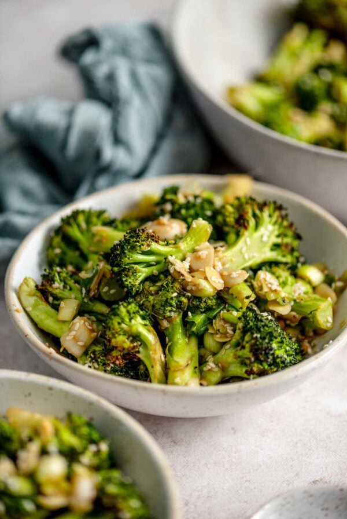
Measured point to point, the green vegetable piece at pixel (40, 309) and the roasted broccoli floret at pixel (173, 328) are 6.6 cm apart.
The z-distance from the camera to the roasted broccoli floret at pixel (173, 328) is 36.9 cm.
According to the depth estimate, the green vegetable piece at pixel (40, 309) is 38.5 cm from the camera.
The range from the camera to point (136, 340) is 35.9 cm.
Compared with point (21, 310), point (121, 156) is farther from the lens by 13.5 cm.
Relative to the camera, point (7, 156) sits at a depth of 53.5 cm.
